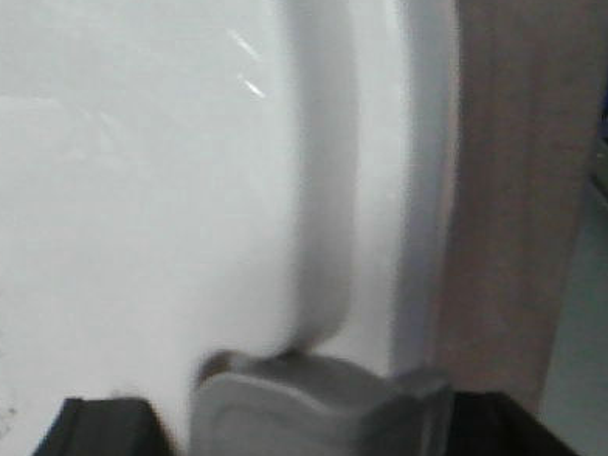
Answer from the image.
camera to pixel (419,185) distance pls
About 0.091 m

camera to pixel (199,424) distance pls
About 0.102 m

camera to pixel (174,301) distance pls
About 0.109 m

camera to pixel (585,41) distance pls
About 0.095 m

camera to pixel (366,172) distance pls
About 0.091 m

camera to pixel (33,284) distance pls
About 0.135 m

